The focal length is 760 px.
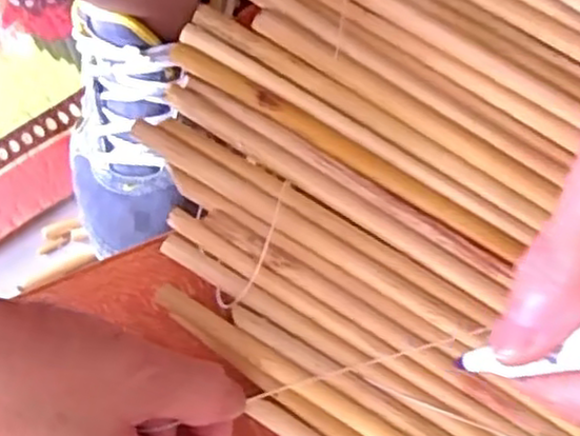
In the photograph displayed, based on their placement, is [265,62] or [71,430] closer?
[71,430]

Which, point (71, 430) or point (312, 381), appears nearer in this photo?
point (71, 430)

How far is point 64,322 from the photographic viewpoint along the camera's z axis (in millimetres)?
214

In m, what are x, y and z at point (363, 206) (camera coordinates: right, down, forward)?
(0.027, -0.004, 0.294)

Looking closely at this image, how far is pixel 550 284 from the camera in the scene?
0.20 metres

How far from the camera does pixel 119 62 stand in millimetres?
469

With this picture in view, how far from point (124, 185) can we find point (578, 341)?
13.78 inches

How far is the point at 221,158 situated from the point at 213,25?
5.6cm

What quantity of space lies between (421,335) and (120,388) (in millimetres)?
114

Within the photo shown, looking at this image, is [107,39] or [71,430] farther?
[107,39]

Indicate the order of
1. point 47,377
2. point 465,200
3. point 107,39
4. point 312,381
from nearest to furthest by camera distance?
point 47,377 → point 312,381 → point 465,200 → point 107,39

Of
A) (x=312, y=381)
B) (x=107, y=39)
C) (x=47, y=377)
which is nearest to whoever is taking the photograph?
(x=47, y=377)

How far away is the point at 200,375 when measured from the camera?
0.785 ft

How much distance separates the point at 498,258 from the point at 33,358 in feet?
0.56

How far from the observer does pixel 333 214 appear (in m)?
0.29

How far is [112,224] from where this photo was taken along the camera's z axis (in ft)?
1.59

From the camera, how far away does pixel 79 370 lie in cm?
21.0

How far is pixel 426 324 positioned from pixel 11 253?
0.34 metres

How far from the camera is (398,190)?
29.7cm

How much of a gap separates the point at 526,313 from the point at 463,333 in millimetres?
76

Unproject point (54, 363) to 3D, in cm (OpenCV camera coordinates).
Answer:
(-6.7, 4.1, 20.5)

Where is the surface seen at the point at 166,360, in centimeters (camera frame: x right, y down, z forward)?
(-3.8, 4.4, 22.9)

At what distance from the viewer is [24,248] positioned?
52.1 cm
